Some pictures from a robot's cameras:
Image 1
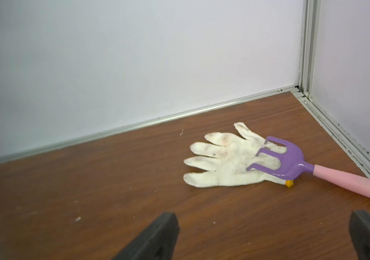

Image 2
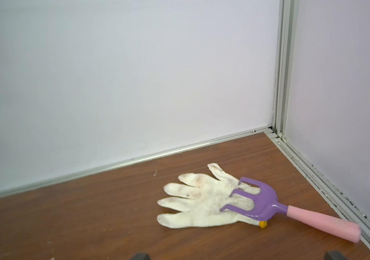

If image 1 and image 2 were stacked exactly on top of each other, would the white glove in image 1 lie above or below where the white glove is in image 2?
Above
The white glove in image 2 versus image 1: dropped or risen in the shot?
Dropped
